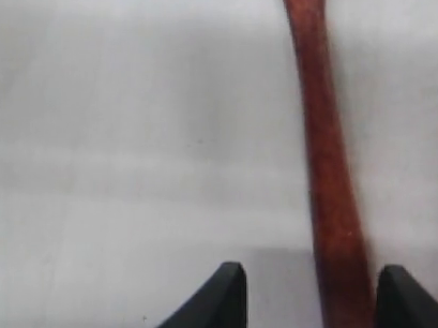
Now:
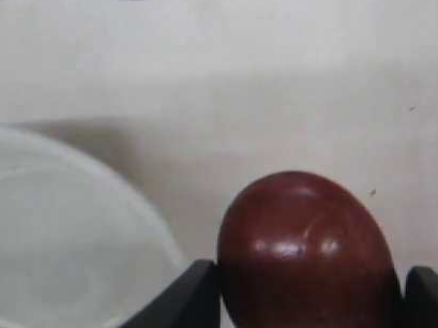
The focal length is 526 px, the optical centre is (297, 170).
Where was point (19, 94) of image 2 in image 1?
out of view
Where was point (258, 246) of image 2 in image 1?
moved
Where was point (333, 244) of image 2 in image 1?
moved
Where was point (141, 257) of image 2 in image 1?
out of view
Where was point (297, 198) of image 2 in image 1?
moved
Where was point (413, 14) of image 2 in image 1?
out of view
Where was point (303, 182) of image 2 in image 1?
moved
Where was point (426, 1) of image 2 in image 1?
out of view
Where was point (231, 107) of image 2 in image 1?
out of view
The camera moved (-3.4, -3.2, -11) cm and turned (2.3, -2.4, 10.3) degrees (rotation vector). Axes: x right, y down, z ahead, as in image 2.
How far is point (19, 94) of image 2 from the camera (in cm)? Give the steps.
In image 1: out of view, so can't triangulate
Depth ≈ 20.5 cm
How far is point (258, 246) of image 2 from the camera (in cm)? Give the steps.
In image 1: it moved, so can't triangulate
Depth ≈ 11.7 cm
